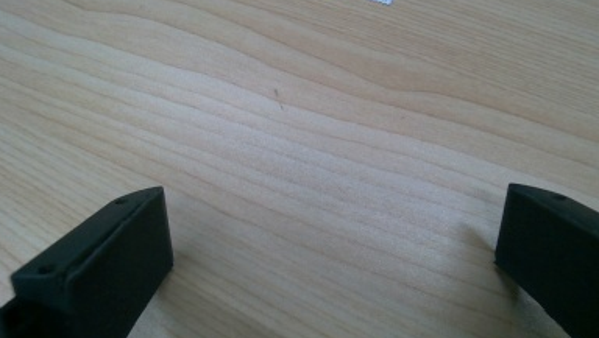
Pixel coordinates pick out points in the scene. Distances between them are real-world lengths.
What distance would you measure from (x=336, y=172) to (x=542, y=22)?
0.11 meters

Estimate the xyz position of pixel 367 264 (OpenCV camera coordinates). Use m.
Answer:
(0.020, 0.028, 0.099)

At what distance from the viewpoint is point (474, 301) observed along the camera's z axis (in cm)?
9.4

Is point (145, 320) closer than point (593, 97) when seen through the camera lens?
Yes

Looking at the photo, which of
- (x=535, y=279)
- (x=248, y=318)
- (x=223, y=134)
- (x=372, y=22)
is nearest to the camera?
(x=535, y=279)

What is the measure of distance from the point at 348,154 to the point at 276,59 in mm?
49

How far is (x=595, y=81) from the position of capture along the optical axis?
12.5 centimetres

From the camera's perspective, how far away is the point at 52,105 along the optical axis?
0.12 metres

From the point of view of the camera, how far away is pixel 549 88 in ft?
0.41

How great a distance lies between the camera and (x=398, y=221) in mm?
105

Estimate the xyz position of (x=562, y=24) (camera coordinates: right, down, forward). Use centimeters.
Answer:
(10.9, -6.0, 13.9)

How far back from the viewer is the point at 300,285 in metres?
0.10

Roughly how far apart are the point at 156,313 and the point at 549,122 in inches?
5.48

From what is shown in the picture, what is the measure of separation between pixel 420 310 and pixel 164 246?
0.07 m

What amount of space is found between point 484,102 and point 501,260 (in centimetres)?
5.9

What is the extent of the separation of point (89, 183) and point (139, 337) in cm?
5.7

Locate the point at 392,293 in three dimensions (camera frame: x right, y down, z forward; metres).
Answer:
(0.026, 0.036, 0.095)

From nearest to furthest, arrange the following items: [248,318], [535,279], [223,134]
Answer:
1. [535,279]
2. [248,318]
3. [223,134]

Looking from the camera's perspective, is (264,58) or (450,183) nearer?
(450,183)

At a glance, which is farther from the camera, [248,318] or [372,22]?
[372,22]

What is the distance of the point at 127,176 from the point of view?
0.11 m

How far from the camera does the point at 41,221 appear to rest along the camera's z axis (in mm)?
105

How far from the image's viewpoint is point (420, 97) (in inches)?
4.85
